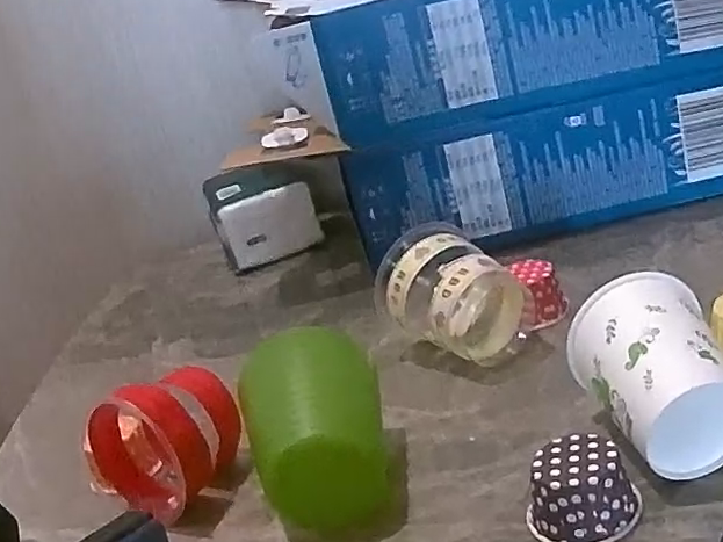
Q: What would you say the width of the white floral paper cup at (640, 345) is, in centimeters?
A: I'd say 5.5 cm.
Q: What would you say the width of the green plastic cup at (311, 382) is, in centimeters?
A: I'd say 6.0 cm.
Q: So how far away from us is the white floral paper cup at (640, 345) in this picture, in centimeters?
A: The depth is 35.7 cm.
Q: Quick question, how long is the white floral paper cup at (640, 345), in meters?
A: My estimate is 0.096 m.
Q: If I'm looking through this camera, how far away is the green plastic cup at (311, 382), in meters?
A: Somewhere near 0.388 m.
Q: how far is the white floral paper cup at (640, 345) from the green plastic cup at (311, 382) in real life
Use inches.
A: About 5.8 in.
